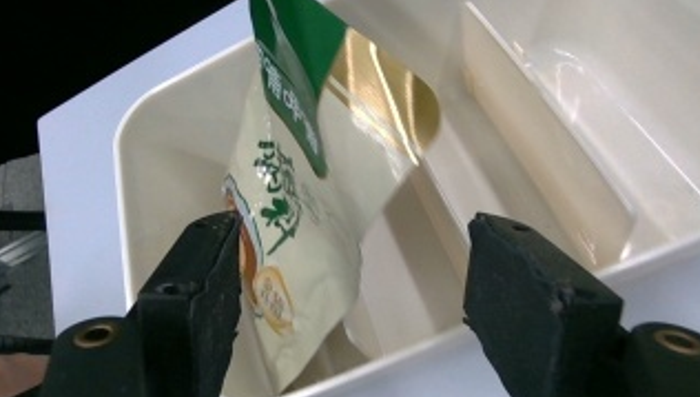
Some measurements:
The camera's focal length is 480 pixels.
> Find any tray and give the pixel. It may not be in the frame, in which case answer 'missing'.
(120,167)
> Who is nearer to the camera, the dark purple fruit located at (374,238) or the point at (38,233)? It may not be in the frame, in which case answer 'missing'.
missing
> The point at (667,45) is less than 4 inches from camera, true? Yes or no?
no
